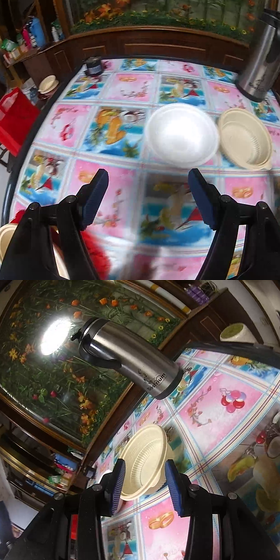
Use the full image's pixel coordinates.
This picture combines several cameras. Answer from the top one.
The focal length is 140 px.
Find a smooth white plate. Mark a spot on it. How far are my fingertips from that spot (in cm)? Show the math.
Where the fingertips would meet: at (147, 170), depth ≈ 13.1 cm
Smooth white plate: at (182, 135), depth ≈ 27.4 cm
Ahead = object depth - fingertip depth = 27.4 - 13.1 = 14.3 cm
Right of the fingertips ≈ 6.9 cm
Down from the fingertips ≈ -3.2 cm
Straight-line distance = √(ahead² + right² + down²) = √(14.3² + 6.9² + (-3.2)²) = 16.2 cm
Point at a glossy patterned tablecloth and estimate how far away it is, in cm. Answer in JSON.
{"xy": [118, 89], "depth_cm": 36.8}
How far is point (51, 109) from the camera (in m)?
0.340
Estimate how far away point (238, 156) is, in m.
0.250
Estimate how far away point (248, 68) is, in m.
0.303
